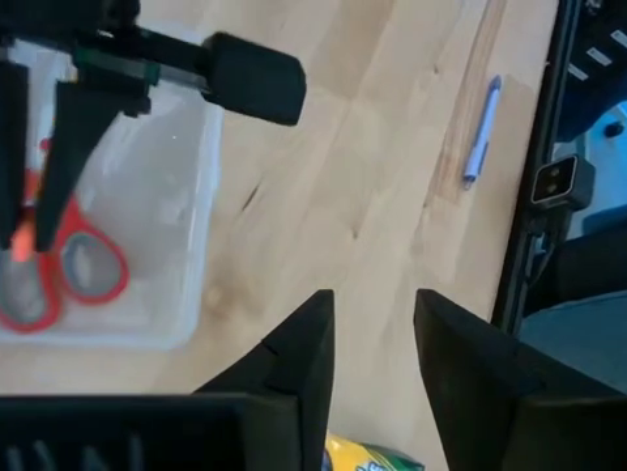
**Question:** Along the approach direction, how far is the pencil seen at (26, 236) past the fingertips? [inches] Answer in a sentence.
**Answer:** Counting only the direction the gripper points, the pencil seen at (26, 236) is ahead of the jaw tips by 2.5 inches.

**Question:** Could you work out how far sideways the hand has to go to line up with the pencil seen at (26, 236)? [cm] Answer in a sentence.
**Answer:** To be in line with the pencil seen at (26, 236), the fingertips should slide 13.4 centimeters left.

